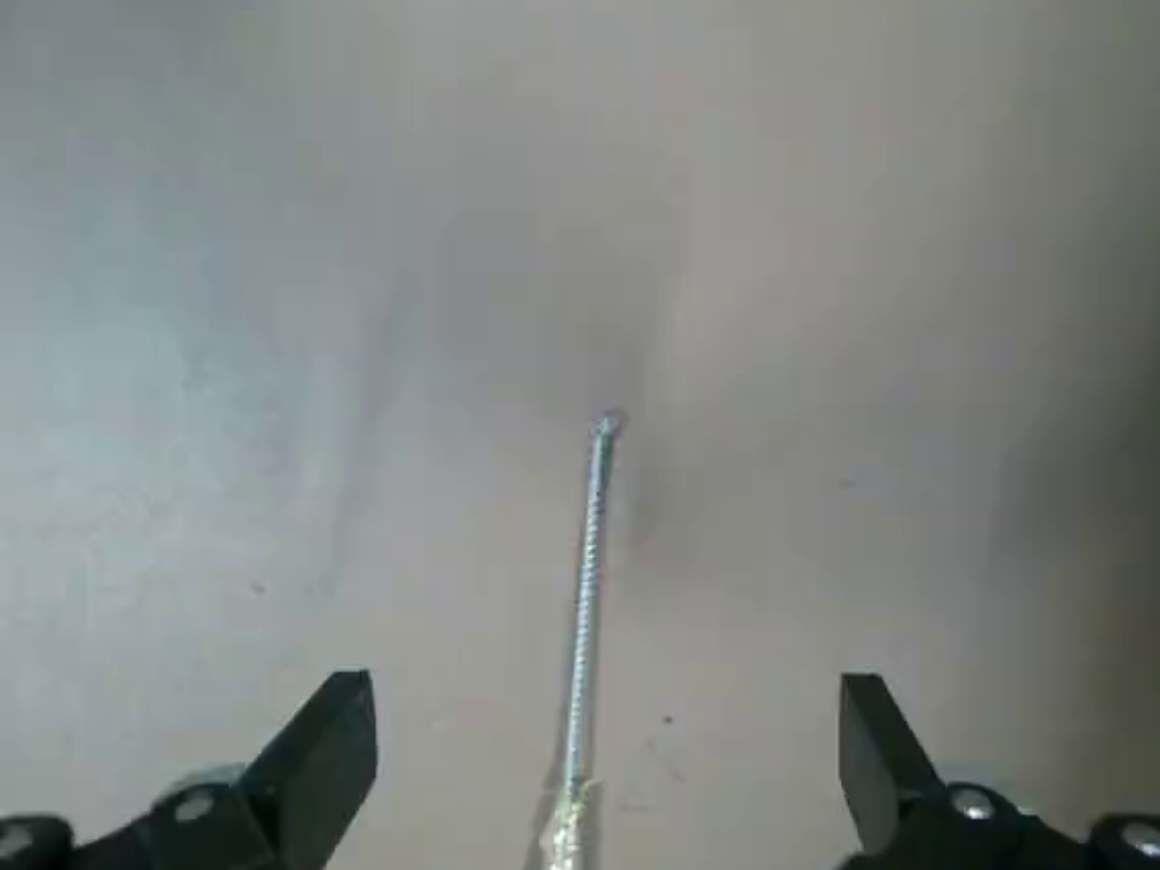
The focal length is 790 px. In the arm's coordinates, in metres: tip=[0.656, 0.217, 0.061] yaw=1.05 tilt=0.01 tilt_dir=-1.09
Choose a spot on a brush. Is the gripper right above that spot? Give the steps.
Brush: at (587, 589)
Going straight down, the gripper lands at: (625, 588)
Error right in the image ≈ -0.010 m
Error up in the image ≈ 0.000 m
Image right, in the arm's axes = (cos(yaw), sin(yaw)) = (cos(1.05), sin(1.05)) = (0.498, 0.867)
Image up, in the arm's axes = (-sin(yaw), cos(yaw)) = (-0.867, 0.498)
Move = error right × image right + error up × image up = -0.010 × (0.498, 0.867) + 0.000 × (-0.867, 0.498) = (-0.005, -0.009) m
New position = tip + move = (0.656, 0.217) + (-0.005, -0.009) = (0.651, 0.208) m
Length of the move = √((-0.005)² + (-0.009)²) = 0.010 m
Lined up (within 0.02 m)? 0.010 < 0.02, so yes
